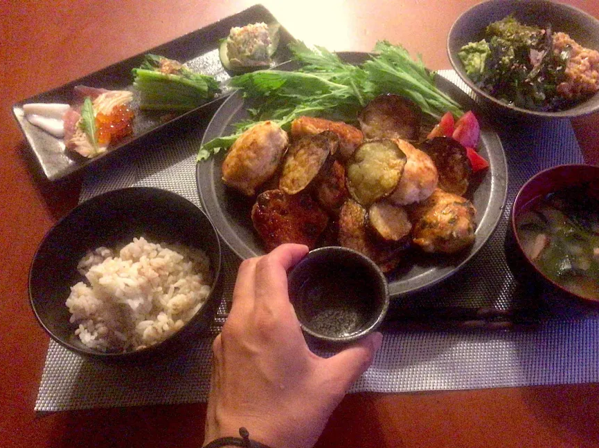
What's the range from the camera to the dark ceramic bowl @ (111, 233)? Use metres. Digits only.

0.416

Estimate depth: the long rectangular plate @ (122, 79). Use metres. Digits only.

0.554

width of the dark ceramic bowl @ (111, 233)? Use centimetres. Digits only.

14.1

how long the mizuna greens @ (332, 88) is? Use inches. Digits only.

8.3

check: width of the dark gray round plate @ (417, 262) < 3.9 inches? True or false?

false

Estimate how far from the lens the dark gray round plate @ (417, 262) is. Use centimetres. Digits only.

39.6

